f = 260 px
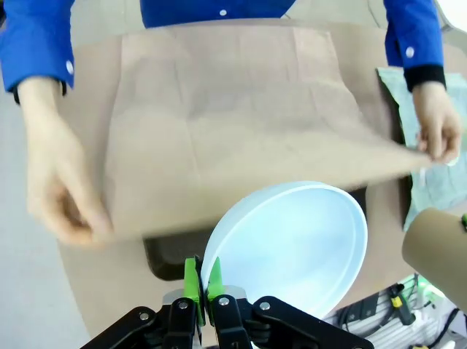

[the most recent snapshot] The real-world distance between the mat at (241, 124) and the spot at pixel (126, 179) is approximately 199 millimeters.
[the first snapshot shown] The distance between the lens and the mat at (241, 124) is 417 millimeters.
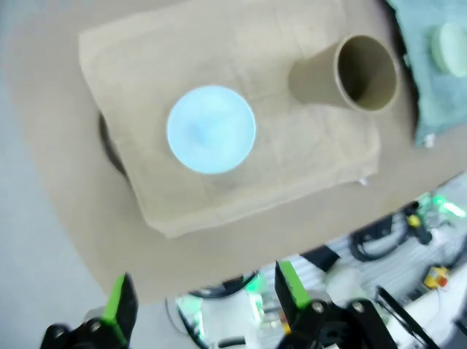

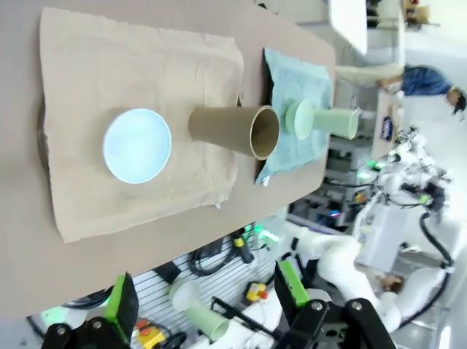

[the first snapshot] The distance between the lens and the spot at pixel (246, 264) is 155 millimeters.
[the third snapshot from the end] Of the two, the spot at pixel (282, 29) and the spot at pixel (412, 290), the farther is the spot at pixel (412, 290).
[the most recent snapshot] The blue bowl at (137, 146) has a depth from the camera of 393 millimeters.
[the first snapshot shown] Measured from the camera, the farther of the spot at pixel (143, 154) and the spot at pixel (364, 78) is the spot at pixel (364, 78).
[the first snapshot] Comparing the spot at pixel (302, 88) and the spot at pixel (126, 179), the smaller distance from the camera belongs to the spot at pixel (126, 179).
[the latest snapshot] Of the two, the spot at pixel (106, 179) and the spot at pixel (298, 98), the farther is the spot at pixel (298, 98).
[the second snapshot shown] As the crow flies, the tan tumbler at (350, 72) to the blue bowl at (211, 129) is 202 millimeters.
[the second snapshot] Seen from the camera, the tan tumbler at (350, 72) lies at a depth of 300 millimeters.
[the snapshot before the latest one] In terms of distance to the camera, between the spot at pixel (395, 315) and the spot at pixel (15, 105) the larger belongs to the spot at pixel (395, 315).
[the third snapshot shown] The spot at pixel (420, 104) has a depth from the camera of 3649 millimeters.
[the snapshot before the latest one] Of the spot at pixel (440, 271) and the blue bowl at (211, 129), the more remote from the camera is the spot at pixel (440, 271).
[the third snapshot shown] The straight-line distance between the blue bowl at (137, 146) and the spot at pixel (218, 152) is 218 millimeters.
